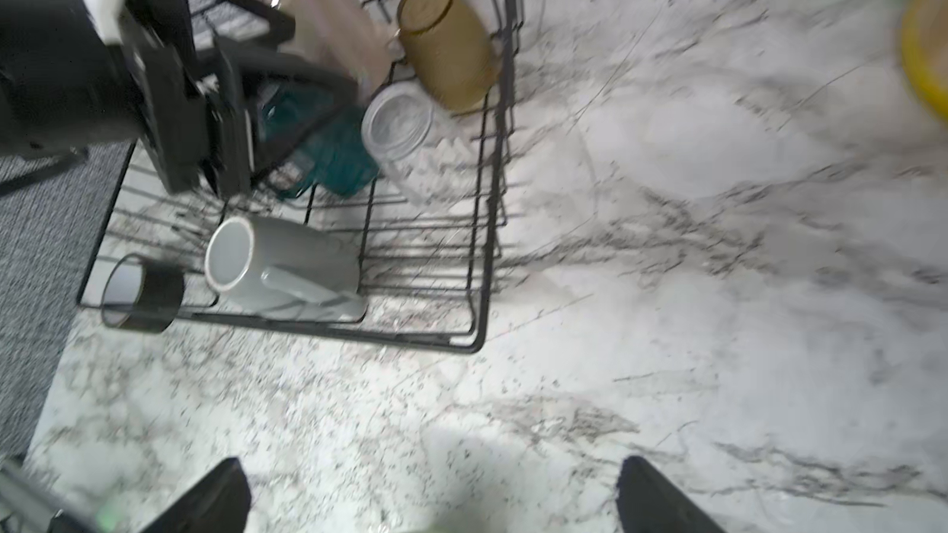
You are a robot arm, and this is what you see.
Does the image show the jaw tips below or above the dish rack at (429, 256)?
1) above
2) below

2) below

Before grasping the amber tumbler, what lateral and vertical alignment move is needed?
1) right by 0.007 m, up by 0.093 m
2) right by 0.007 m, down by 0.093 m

1) right by 0.007 m, up by 0.093 m

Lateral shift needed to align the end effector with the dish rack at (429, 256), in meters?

left by 0.006 m

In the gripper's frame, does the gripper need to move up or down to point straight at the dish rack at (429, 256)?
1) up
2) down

2) down

